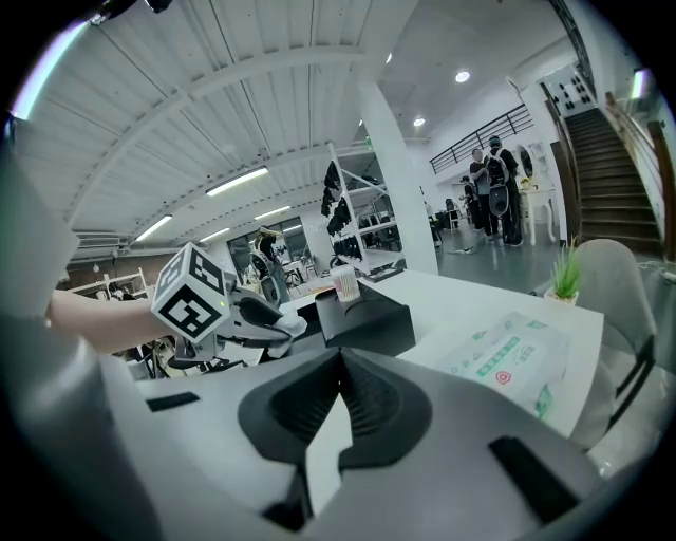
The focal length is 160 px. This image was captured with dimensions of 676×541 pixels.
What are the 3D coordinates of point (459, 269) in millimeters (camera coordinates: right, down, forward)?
(1736, 2, 2019)

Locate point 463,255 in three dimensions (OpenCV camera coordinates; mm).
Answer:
(2246, -270, 2516)

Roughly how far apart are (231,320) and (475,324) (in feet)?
1.29

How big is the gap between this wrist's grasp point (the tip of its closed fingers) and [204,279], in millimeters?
149

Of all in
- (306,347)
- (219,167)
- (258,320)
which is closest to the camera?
(258,320)

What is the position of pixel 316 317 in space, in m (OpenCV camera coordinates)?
(-0.072, 0.139, 0.450)

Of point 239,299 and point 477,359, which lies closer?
point 477,359

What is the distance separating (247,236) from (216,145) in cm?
279.4

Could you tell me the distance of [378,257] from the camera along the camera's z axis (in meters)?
2.10

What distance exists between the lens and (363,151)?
1.56 metres

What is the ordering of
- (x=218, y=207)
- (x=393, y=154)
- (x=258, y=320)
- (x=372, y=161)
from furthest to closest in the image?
(x=218, y=207) → (x=372, y=161) → (x=393, y=154) → (x=258, y=320)

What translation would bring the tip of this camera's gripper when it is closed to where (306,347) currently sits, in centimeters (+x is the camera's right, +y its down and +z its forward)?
(-7.1, 12.3, 23.2)

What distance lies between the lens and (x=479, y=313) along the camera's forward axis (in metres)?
0.25

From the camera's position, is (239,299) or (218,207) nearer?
(239,299)

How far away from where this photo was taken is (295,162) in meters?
2.74

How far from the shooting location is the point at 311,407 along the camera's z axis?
0.231ft

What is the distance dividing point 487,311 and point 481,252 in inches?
117.38

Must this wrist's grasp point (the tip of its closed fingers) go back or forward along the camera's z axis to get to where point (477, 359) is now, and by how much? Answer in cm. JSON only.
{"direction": "forward", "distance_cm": 3.0}

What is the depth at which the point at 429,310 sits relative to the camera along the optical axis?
335 millimetres

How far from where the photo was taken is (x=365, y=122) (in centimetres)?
141.9

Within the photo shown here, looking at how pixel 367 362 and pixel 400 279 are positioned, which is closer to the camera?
pixel 367 362

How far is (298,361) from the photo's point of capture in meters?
0.08

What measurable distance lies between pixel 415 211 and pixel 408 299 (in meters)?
1.33

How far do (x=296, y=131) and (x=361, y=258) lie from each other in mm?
2400

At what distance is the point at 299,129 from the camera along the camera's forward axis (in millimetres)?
2069

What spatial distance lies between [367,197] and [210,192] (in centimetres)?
272.7

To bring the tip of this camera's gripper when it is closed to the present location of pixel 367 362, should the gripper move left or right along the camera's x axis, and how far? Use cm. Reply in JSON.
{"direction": "right", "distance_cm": 2.1}
